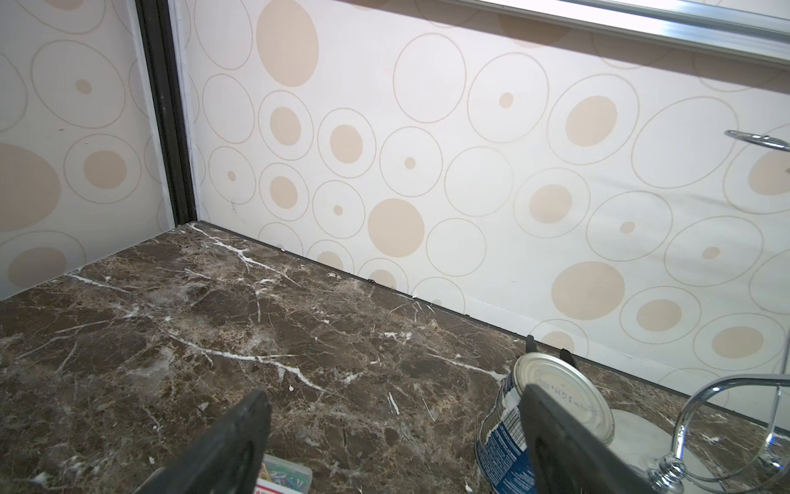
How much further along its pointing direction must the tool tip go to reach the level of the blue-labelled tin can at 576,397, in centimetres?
10.5
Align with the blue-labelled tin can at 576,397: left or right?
right
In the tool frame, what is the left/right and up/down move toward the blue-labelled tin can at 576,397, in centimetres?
right by 16.4 and down by 13.8
